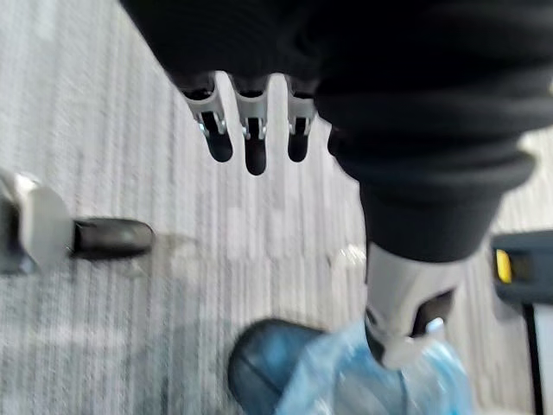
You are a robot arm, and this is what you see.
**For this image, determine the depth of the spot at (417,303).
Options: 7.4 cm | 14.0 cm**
7.4 cm

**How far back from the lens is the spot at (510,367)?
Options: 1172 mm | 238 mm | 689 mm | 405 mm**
1172 mm

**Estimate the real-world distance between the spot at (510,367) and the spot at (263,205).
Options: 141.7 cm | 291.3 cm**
141.7 cm

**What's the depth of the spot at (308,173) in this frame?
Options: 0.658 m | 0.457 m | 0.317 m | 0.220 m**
0.658 m

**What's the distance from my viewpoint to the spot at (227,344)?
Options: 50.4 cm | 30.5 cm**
50.4 cm

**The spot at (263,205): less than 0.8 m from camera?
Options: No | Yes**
Yes

